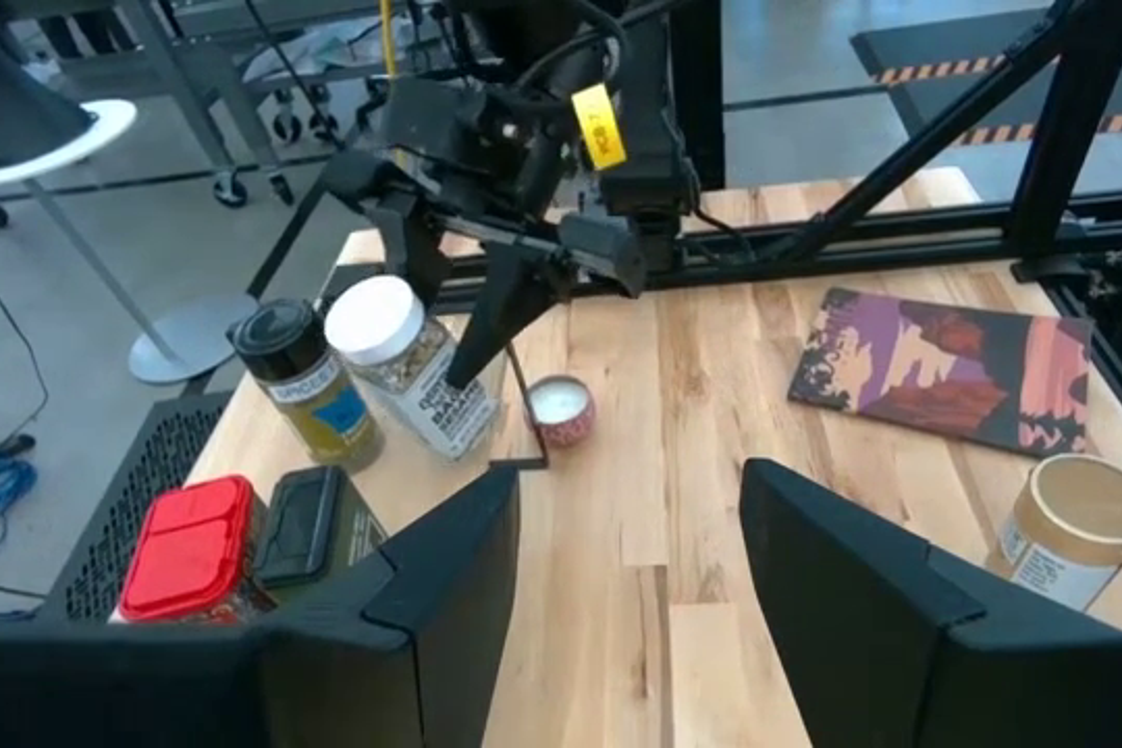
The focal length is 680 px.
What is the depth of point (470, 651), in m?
0.076
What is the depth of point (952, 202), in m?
0.756
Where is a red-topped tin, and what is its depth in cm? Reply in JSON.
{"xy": [188, 578], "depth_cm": 27.5}
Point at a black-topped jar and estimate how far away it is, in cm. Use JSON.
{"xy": [289, 360], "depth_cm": 34.4}
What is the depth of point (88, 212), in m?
2.868
